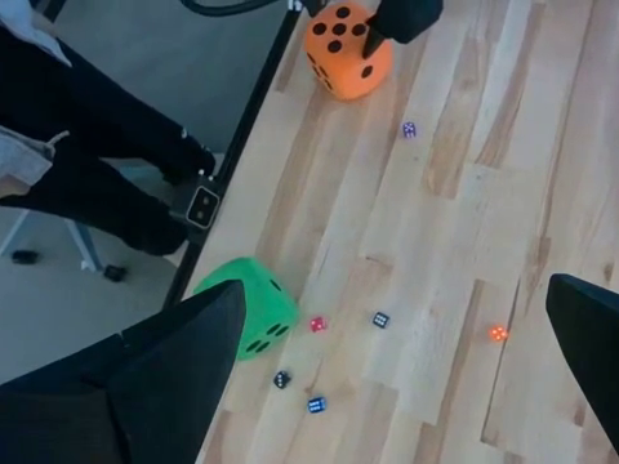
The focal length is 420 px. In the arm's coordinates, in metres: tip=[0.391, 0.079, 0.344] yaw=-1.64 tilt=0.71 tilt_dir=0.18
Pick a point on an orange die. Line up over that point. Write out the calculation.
Orange die: at (350, 75)
Going straight down, the gripper lands at: (444, 353)
Gap right in the image: about -0.087 m
Gap up in the image: about 0.300 m
Image right, in the arm's axes = (cos(yaw), sin(yaw)) = (cos(-1.64), sin(-1.64)) = (-0.069, -0.998)
Image up, in the arm's axes = (-sin(yaw), cos(yaw)) = (0.998, -0.069)
Move = gap right * image right + gap up * image up = -0.087 * (-0.069, -0.998) + 0.300 * (0.998, -0.069) = (0.305, 0.066) m
Goal = tip + move = (0.391, 0.079) + (0.305, 0.066) = (0.696, 0.145) m
Length of the move = sqrt(0.305^2 + 0.066^2) = 0.312 m
Lined up before the move (within 0.02 m)? 0.312 >= 0.02, so no
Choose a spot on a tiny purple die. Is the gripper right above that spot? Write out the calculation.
Tiny purple die: at (410, 130)
Going straight down, the gripper lands at: (444, 353)
Gap right in the image: about -0.026 m
Gap up in the image: about 0.256 m
Image right, in the arm's axes = (cos(yaw), sin(yaw)) = (cos(-1.64), sin(-1.64)) = (-0.069, -0.998)
Image up, in the arm's axes = (-sin(yaw), cos(yaw)) = (0.998, -0.069)
Move = gap right * image right + gap up * image up = -0.026 * (-0.069, -0.998) + 0.256 * (0.998, -0.069) = (0.257, 0.008) m
Goal = tip + move = (0.391, 0.079) + (0.257, 0.008) = (0.648, 0.087) m
Length of the move = sqrt(0.257^2 + 0.008^2) = 0.257 m
Lined up (within 0.02 m)? 0.257 >= 0.02, so no
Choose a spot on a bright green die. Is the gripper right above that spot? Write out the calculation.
Bright green die: at (272, 315)
Going straight down, the gripper lands at: (444, 353)
Gap right in the image: about -0.165 m
Gap up in the image: about 0.035 m
Image right, in the arm's axes = (cos(yaw), sin(yaw)) = (cos(-1.64), sin(-1.64)) = (-0.069, -0.998)
Image up, in the arm's axes = (-sin(yaw), cos(yaw)) = (0.998, -0.069)
Move = gap right * image right + gap up * image up = -0.165 * (-0.069, -0.998) + 0.035 * (0.998, -0.069) = (0.046, 0.162) m
Goal = tip + move = (0.391, 0.079) + (0.046, 0.162) = (0.437, 0.241) m
Length of the move = sqrt(0.046^2 + 0.162^2) = 0.168 m
Lined up (within 0.02 m)? 0.168 >= 0.02, so no
